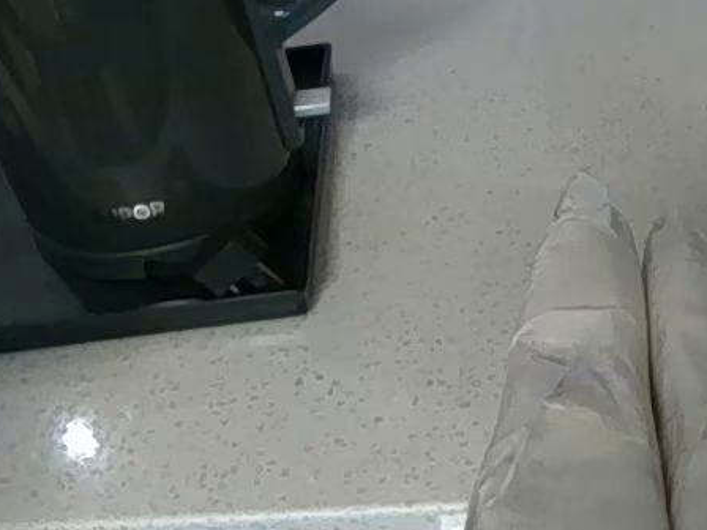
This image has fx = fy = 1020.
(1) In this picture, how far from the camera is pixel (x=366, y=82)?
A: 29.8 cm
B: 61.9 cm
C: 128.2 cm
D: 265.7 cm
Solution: B
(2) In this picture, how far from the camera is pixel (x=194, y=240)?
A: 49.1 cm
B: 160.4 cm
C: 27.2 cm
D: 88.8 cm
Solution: A
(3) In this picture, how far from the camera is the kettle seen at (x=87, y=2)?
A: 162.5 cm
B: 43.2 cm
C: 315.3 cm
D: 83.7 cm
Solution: B
